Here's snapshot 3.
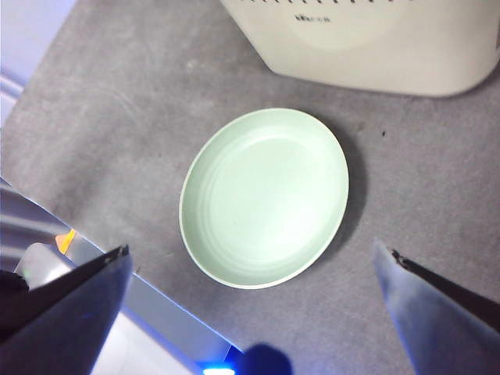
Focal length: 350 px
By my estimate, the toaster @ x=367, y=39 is 28.4 centimetres from the camera.
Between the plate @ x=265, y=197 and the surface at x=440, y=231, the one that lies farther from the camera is the plate @ x=265, y=197.
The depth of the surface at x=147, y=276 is 43.7 centimetres.
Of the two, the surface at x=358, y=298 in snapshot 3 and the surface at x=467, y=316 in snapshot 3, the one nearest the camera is the surface at x=467, y=316 in snapshot 3.
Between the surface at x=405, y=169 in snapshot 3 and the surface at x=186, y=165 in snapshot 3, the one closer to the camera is the surface at x=405, y=169 in snapshot 3.
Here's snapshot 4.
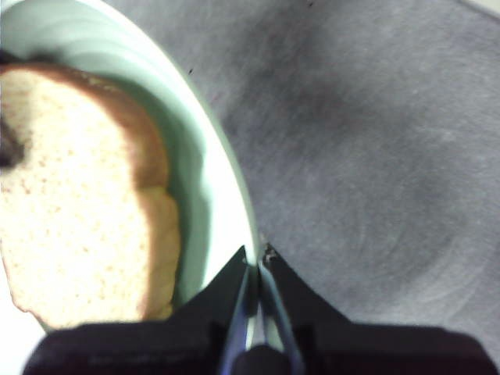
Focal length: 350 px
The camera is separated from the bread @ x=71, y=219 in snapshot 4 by 16.3 centimetres.
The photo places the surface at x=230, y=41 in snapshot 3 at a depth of 50.6 centimetres.
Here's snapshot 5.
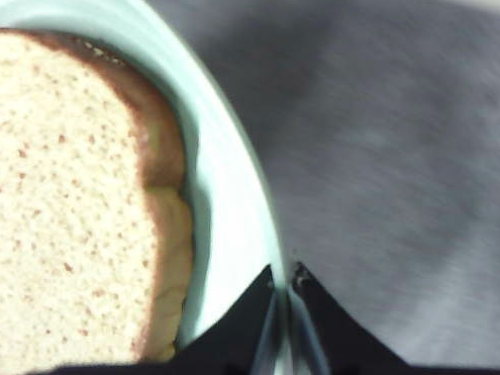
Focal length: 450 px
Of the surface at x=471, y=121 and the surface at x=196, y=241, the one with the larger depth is the surface at x=471, y=121.
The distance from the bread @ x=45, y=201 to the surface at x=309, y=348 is 11.7 centimetres.
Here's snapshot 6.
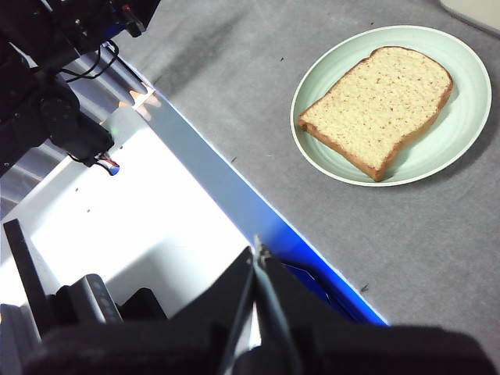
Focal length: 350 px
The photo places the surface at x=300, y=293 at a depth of 9.3 centimetres.
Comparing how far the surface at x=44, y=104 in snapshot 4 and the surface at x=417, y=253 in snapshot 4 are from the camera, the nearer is the surface at x=44, y=104 in snapshot 4.
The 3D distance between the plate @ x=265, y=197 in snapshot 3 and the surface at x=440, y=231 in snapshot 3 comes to 17.2 centimetres.
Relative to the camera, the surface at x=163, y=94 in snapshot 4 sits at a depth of 15.4 centimetres.
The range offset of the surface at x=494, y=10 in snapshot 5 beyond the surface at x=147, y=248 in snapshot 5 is 5.4 centimetres.
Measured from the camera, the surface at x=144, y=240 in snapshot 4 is 14.7 centimetres away.
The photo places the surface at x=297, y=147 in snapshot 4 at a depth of 27.1 centimetres.
